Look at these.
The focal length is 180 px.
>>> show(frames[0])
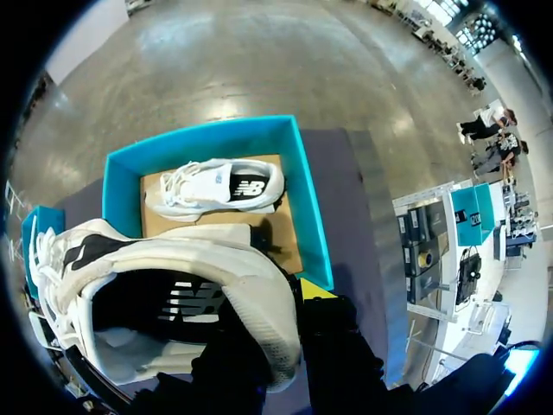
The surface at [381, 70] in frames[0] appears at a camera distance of 1850mm.
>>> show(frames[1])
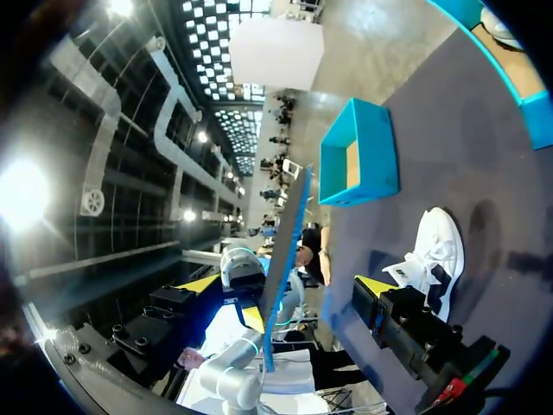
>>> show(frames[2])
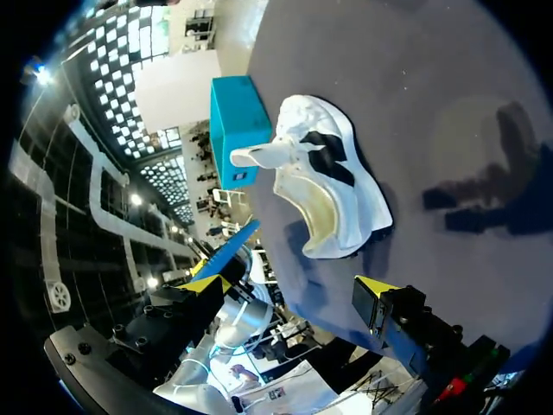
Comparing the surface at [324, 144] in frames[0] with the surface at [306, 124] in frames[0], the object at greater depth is the surface at [306, 124] in frames[0].
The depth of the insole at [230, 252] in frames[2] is 180mm.
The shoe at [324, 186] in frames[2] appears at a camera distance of 209mm.
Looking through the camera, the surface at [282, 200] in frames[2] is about 554mm away.
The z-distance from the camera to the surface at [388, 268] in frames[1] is 253mm.
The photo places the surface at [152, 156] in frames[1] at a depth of 3945mm.
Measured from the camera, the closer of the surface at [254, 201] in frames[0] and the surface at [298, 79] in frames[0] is the surface at [254, 201] in frames[0].
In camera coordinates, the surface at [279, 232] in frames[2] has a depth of 651mm.
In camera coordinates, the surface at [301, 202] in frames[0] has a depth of 318mm.
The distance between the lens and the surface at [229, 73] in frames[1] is 4575mm.
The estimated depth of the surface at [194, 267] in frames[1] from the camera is 6166mm.
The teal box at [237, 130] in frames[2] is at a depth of 433mm.
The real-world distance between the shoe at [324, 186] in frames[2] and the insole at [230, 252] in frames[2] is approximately 129mm.
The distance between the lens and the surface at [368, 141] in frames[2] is 225mm.
